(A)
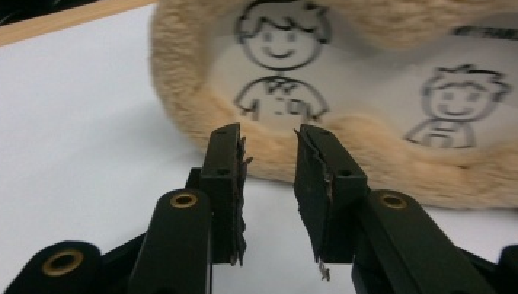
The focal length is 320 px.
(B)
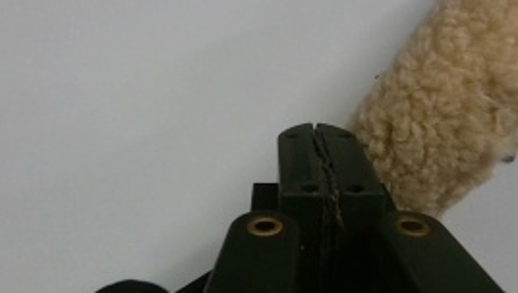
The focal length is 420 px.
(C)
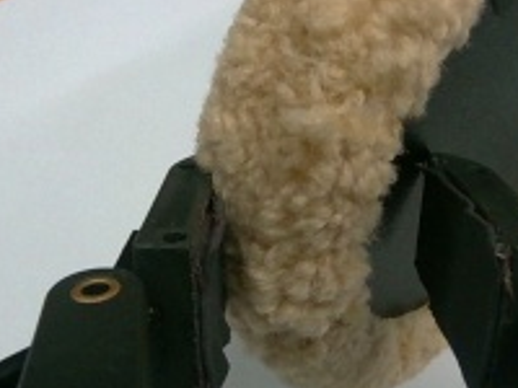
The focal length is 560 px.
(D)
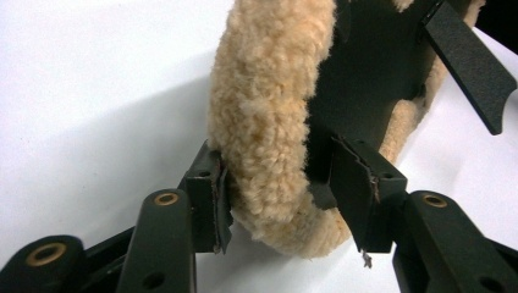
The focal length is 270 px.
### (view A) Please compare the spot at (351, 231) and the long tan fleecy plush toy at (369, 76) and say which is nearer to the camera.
spot at (351, 231)

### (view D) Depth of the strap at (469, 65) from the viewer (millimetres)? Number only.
150

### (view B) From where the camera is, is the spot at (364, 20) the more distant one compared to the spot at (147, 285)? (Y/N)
Y

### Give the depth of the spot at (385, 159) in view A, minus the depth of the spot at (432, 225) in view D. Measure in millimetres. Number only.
103

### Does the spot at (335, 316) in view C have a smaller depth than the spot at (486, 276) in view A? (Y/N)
N

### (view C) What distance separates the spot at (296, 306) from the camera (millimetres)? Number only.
91

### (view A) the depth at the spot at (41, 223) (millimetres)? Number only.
169

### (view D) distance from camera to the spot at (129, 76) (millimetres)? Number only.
161

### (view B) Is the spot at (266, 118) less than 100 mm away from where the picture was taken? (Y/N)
N

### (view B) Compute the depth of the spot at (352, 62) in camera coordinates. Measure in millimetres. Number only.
262

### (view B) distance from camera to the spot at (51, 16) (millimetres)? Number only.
299

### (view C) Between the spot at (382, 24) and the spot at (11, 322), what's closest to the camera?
spot at (382, 24)

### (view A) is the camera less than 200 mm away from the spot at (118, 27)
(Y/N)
N

